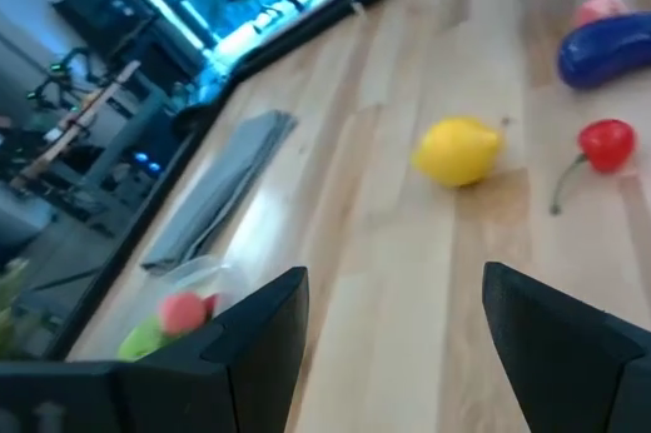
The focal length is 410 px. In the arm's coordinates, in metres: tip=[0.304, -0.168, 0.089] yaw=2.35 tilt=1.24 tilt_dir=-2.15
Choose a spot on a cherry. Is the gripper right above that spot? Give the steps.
Cherry: at (604, 142)
Spot straight below the gripper: (516, 418)
Offset right in the image ≈ 0.086 m
Offset up in the image ≈ 0.110 m
Image right, in the arm's axes = (cos(yaw), sin(yaw)) = (cos(2.35), sin(2.35)) = (-0.703, 0.711)
Image up, in the arm's axes = (-sin(yaw), cos(yaw)) = (-0.711, -0.703)
Move = offset right × image right + offset up × image up = 0.086 × (-0.703, 0.711) + 0.110 × (-0.711, -0.703) = (-0.139, -0.016) m
Target = tip + move = (0.304, -0.168) + (-0.139, -0.016) = (0.165, -0.184) m
Distance to move = √((-0.139)² + (-0.016)²) = 0.140 m
Lined up (within 0.02 m)? 0.140 ≥ 0.02, so no
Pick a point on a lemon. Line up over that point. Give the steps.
Lemon: at (457, 152)
Spot straight below the gripper: (516, 418)
Offset right in the image ≈ 0.016 m (measured in the arm's xy plane; from this camera angle, the point appears left of the landing spot)
Offset up in the image ≈ 0.142 m
Image right, in the arm's axes = (cos(yaw), sin(yaw)) = (cos(2.35), sin(2.35)) = (-0.703, 0.711)
Image up, in the arm's axes = (-sin(yaw), cos(yaw)) = (-0.711, -0.703)
Move = offset right × image right + offset up × image up = 0.016 × (-0.703, 0.711) + 0.142 × (-0.711, -0.703) = (-0.112, -0.088) m
Target = tip + move = (0.304, -0.168) + (-0.112, -0.088) = (0.192, -0.256) m
Distance to move = √((-0.112)² + (-0.088)²) = 0.142 m
Lined up before the move (within 0.02 m)? 0.142 ≥ 0.02, so no
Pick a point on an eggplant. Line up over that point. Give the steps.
Eggplant: at (632, 48)
Spot straight below the gripper: (516, 418)
Offset right in the image ≈ 0.128 m
Offset up in the image ≈ 0.168 m
Image right, in the arm's axes = (cos(yaw), sin(yaw)) = (cos(2.35), sin(2.35)) = (-0.703, 0.711)
Image up, in the arm's axes = (-sin(yaw), cos(yaw)) = (-0.711, -0.703)
Move = offset right × image right + offset up × image up = 0.128 × (-0.703, 0.711) + 0.168 × (-0.711, -0.703) = (-0.209, -0.027) m
Target = tip + move = (0.304, -0.168) + (-0.209, -0.027) = (0.095, -0.195) m
Distance to move = √((-0.209)² + (-0.027)²) = 0.211 m
Lined up before the move (within 0.02 m)? 0.211 ≥ 0.02, so no
